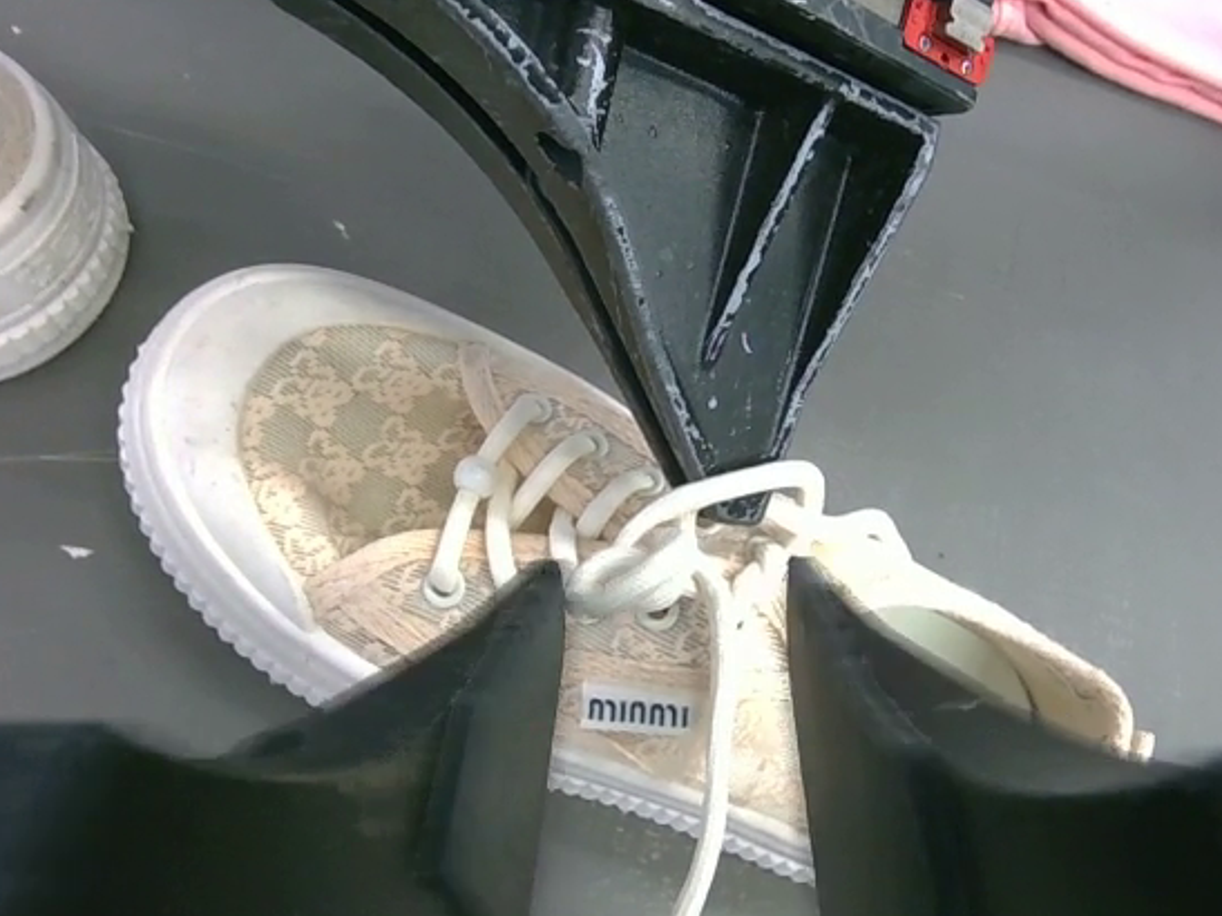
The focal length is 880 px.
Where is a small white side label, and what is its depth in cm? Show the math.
Pixel: (613, 707)
Endpoints: (583, 705), (698, 714)
Size in pixels = sqrt((698 - 583)**2 + (714 - 705)**2) = 115 px
Actual size ~ 2.4 cm
Distance from the camera = focal length * actual size / size in pixels = 880 * 2.4 / 115 = 18.4 cm
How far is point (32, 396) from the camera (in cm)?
22.1
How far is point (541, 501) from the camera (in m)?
0.194
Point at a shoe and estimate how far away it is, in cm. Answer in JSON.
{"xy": [32, 199], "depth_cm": 19.4}
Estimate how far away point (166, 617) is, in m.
0.215
